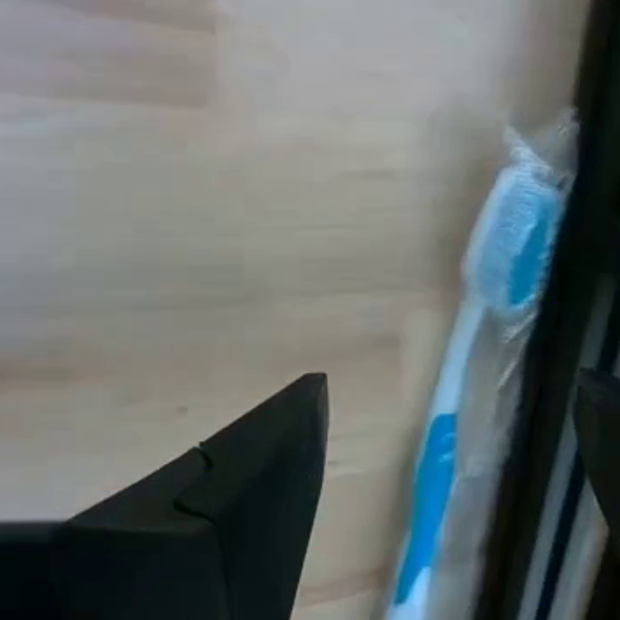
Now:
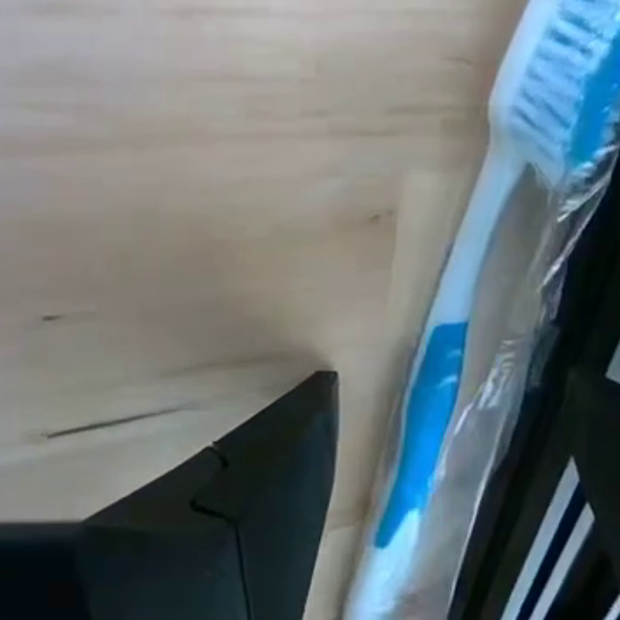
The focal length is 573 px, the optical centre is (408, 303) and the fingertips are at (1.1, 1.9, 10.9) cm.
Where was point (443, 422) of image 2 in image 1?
[444, 491]
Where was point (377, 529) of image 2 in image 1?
[397, 586]
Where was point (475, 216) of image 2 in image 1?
[457, 341]
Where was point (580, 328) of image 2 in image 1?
[540, 408]
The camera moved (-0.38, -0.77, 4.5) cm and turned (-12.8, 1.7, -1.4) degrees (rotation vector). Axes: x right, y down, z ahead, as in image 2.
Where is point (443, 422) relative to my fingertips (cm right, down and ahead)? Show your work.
Match in image 1: (444, 491)
Lens distortion: small
Without the rotation = (444, 491) rotated by (12.8, -1.7, 1.4) degrees = (423, 357)
Parallax in y = 357 − 422 = -65 px
Pixels from centre = 357 − 303 = 54 px
Depth = (focal length × move down − pixels from centre × move ahead) / parallax = (573 × (-0.77) − 54 × 4.5) / (-65) = (-441.21 − 243) / (-65) = -684.21 / (-65) = 10.5 cm
Right of the camera = (x − centre x) × depth / focal length = (443 − 408) × 10.5 / 573 = 0.6 cm
Down from the camera = (y − centre y) × depth / focal length = (422 − 303) × 10.5 / 573 = 2.2 cm
Offset = (right, down, depth) − fingertips = (0.6, 2.2, 10.5) − (1.1, 1.9, 10.9) = (-0.5, 0.3, -0.4) cm
If I closed now, would that point be between the fingertips? yes
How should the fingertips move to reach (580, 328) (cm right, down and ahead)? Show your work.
Match in image 1: (540, 408)
Lens distortion: small
Without the rotation = (540, 408) rotated by (12.8, -1.7, 1.4) degrees = (519, 281)
Parallax in x = 519 − 580 = -61 px
Pixels from centre = 519 − 408 = 111 px
Depth = (focal length × move right − pixels from centre × move ahead) / parallax = (573 × (-0.38) − 111 × 4.5) / (-61) = (-217.74 − 499.5) / (-61) = -717.24 / (-61) = 11.8 cm
Right of the camera = (x − centre x) × depth / focal length = (580 − 408) × 11.8 / 573 = 3.5 cm
Down from the camera = (y − centre y) × depth / focal length = (328 − 303) × 11.8 / 573 = 0.5 cm
Offset = (right, down, depth) − fingertips = (3.5, 0.5, 11.8) − (1.1, 1.9, 10.9) = (2.4, -1.4, 0.9) cm
If I closed now, would that point be between the fingertips? maybe
